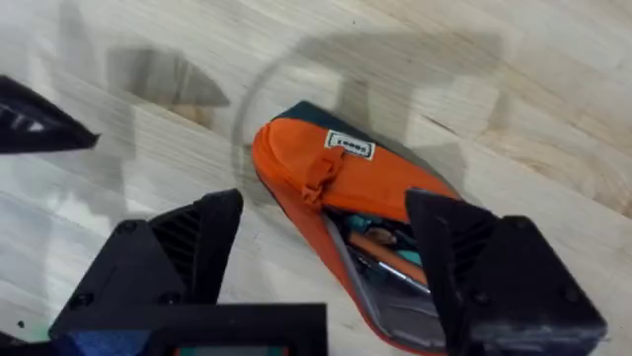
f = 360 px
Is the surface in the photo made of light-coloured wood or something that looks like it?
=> Yes, it looks like pale wood.
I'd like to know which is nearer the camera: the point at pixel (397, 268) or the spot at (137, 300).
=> the spot at (137, 300)
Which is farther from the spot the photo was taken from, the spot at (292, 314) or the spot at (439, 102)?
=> the spot at (439, 102)
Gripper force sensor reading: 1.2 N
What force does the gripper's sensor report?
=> The gripper's sensor reports a force of 1.2 N.
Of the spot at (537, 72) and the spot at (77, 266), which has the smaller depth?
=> the spot at (537, 72)
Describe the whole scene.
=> A partly open orange and dark green pouch lies on a pale wooden surface, with pens or similar items visible inside. The black fingers of a gripper reach in from the bottom of the view. Soft shadows fall across the wood.
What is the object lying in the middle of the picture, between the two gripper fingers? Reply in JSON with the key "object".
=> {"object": "pencil case"}
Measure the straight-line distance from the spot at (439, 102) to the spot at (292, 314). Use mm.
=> 249 millimetres
